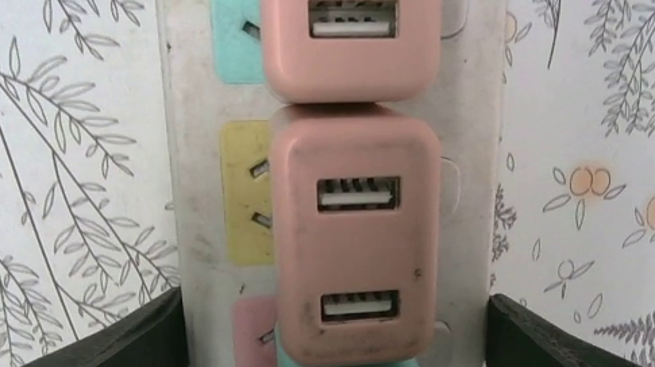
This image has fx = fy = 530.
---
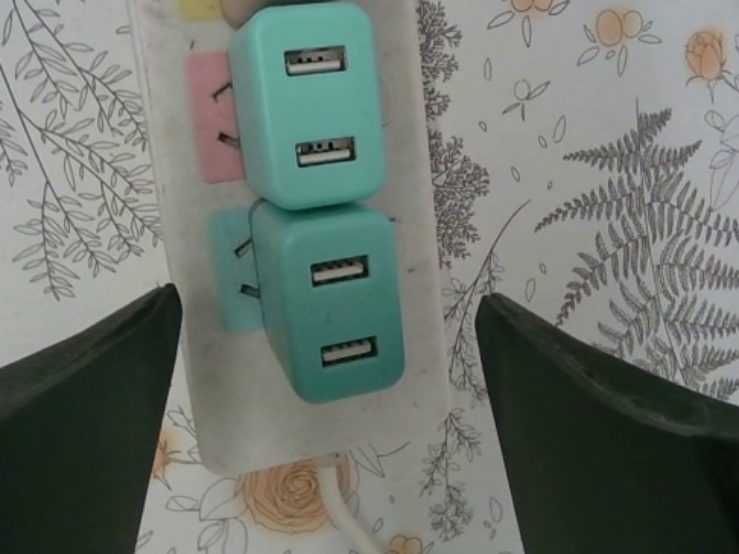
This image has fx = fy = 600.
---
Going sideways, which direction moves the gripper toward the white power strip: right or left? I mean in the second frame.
Left.
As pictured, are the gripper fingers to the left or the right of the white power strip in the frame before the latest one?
Left.
